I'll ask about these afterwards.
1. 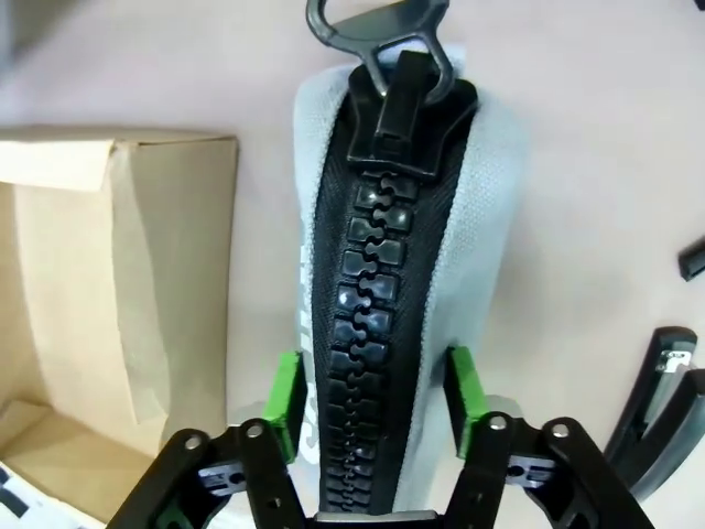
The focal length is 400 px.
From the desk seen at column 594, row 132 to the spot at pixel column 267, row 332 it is 0.195 metres.
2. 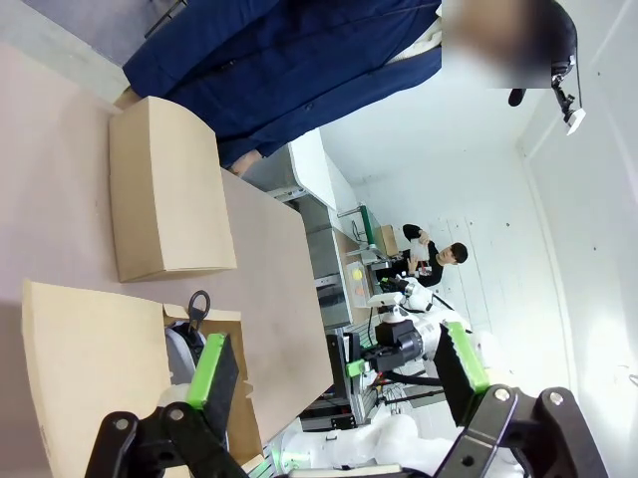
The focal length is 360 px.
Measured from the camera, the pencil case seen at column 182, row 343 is 0.409 metres away.
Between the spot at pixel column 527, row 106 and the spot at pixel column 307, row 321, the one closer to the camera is the spot at pixel column 307, row 321.
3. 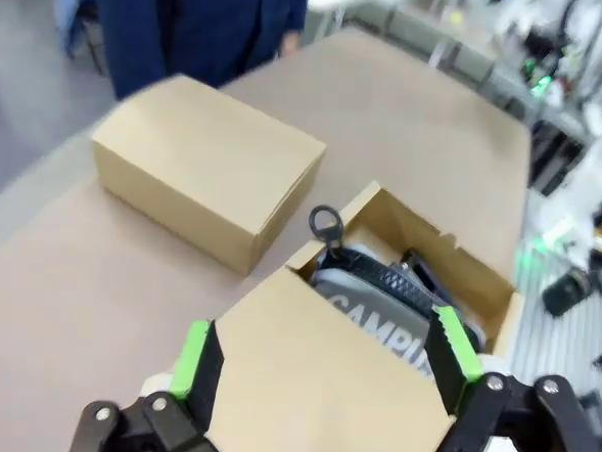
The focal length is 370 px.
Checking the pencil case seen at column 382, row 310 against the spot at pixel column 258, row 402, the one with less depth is the spot at pixel column 258, row 402.
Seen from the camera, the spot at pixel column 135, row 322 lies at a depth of 0.363 metres.
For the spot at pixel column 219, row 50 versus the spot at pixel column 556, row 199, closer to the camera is the spot at pixel column 219, row 50.
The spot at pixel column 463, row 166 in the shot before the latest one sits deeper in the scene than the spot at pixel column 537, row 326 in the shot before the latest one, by 0.693 metres.
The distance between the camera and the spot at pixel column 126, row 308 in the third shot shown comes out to 0.369 metres.
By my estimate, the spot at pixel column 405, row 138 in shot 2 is 3.565 metres from the camera.
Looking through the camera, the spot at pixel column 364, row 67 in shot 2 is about 0.610 metres away.
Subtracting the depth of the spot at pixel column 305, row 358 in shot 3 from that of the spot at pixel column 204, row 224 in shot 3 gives 0.097 metres.
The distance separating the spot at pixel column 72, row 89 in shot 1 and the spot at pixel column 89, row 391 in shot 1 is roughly 0.218 metres.
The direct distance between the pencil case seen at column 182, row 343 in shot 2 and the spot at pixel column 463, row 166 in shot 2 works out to 4.034 metres.
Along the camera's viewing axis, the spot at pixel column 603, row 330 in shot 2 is 2.292 metres out.
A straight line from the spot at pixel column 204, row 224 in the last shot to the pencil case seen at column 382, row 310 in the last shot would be 0.205 metres long.
